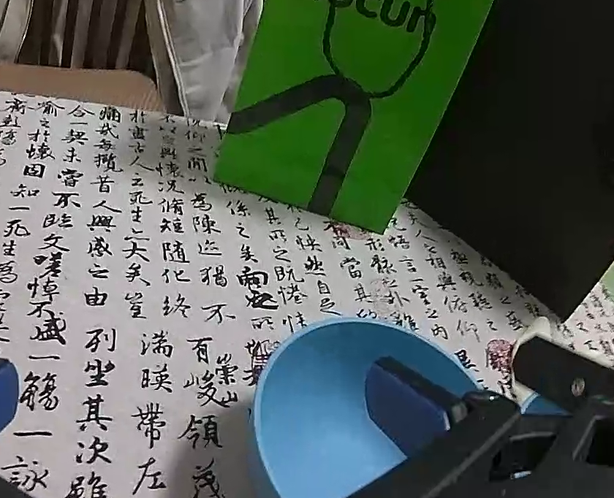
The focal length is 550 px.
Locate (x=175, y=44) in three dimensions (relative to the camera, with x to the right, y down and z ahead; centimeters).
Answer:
(-25.8, -41.8, 103.8)

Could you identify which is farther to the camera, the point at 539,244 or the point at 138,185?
the point at 539,244

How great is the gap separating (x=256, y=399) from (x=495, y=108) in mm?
392

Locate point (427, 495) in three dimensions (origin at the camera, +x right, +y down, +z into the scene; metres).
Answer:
(0.018, 0.034, 0.071)

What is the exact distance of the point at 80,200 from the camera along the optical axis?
41.9 centimetres

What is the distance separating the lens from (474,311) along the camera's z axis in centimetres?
49.9

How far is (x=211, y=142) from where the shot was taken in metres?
0.554

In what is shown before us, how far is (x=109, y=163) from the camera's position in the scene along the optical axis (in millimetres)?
469

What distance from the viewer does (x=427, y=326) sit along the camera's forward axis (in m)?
0.458

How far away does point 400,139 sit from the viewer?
1.547 feet

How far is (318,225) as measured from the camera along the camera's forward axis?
1.671ft

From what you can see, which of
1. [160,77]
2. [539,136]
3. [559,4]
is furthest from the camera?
[160,77]

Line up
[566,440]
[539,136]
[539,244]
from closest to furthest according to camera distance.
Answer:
[566,440]
[539,136]
[539,244]

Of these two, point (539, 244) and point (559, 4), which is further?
point (539, 244)

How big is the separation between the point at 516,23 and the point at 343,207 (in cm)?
24.8

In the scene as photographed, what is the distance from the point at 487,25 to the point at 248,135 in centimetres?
25.9

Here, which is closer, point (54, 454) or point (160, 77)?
point (54, 454)

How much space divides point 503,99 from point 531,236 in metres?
0.141

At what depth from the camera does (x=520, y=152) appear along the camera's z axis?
1.676 ft

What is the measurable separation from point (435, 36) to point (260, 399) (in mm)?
311

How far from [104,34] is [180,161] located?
72.9 cm

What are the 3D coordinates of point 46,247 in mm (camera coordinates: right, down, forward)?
(-189, 0, 367)

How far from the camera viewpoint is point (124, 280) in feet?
1.228
